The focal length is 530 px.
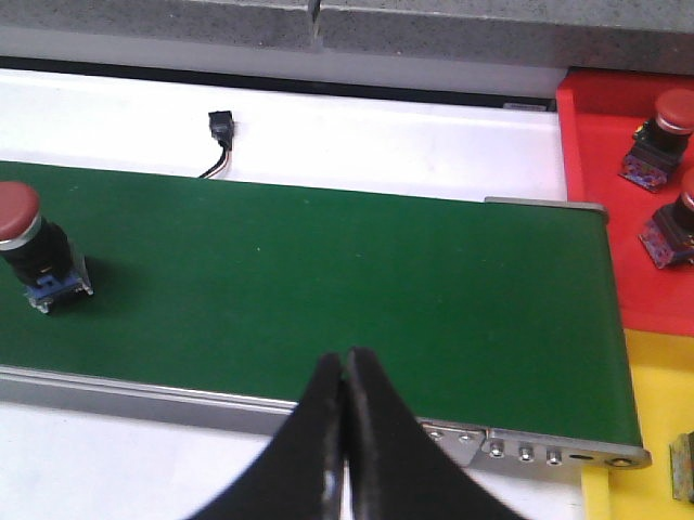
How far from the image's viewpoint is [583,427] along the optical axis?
268 millimetres

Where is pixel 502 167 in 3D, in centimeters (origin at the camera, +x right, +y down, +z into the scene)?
(13.6, -6.9, 45.7)

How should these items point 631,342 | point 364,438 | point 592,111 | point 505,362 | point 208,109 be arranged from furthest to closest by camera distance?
point 208,109, point 592,111, point 631,342, point 505,362, point 364,438

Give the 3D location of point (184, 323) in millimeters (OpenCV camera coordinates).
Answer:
(-92, 44, 310)

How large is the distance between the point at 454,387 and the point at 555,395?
2.02 inches

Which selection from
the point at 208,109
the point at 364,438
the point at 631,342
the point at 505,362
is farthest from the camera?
the point at 208,109

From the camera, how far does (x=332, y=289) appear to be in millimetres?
319

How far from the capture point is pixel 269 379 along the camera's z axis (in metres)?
0.289

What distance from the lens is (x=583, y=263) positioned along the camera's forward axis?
1.055ft

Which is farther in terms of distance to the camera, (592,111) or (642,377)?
(592,111)

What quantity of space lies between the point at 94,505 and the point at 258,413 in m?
0.123

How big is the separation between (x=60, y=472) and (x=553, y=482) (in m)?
0.299

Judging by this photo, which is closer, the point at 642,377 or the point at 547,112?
the point at 642,377

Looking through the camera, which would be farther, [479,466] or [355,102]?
[355,102]

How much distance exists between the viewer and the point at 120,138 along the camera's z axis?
0.496 m

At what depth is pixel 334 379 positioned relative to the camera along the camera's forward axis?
0.317 feet

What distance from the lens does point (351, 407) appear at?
88mm

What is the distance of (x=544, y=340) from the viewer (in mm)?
295

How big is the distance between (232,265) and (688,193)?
29.4cm

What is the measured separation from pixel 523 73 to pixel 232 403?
36.9 centimetres

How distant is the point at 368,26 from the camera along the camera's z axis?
0.444 meters

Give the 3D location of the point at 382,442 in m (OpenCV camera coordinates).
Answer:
(0.006, 0.028, 0.077)

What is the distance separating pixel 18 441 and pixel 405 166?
1.135 ft
